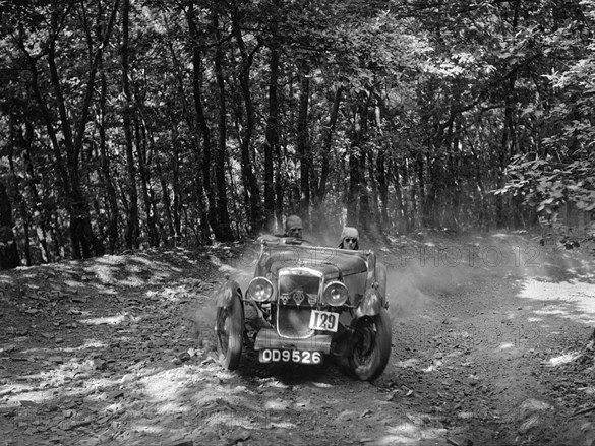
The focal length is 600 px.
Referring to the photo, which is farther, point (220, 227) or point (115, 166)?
point (115, 166)

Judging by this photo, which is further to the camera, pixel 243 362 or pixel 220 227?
pixel 220 227

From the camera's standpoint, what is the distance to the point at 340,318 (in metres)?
7.63

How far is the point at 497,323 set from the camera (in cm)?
1114

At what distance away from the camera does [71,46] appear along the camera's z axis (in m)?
19.8

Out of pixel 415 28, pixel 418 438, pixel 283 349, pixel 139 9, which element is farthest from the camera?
pixel 139 9

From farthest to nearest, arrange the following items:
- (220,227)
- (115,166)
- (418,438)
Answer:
(115,166) → (220,227) → (418,438)

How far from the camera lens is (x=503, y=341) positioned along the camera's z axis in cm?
987

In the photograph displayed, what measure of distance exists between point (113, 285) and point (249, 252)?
409 centimetres

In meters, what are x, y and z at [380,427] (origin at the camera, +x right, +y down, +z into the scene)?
(0.84, 2.05, 5.98)

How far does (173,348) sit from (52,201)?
32.5 feet

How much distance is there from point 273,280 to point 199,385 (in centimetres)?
166

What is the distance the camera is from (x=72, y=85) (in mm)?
20181

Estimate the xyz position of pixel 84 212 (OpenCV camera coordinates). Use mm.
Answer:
(-5373, -257, 15042)

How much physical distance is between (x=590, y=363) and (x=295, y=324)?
406 centimetres

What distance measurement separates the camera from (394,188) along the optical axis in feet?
91.6

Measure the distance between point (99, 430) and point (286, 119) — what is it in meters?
14.7

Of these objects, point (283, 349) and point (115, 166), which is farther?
point (115, 166)

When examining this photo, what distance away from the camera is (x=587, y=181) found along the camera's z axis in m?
6.55

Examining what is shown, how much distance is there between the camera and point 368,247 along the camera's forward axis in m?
17.1

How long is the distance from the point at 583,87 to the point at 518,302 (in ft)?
18.4

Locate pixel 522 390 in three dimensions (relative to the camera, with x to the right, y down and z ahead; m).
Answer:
(2.89, 2.16, 7.67)

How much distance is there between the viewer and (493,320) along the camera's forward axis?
37.4 ft
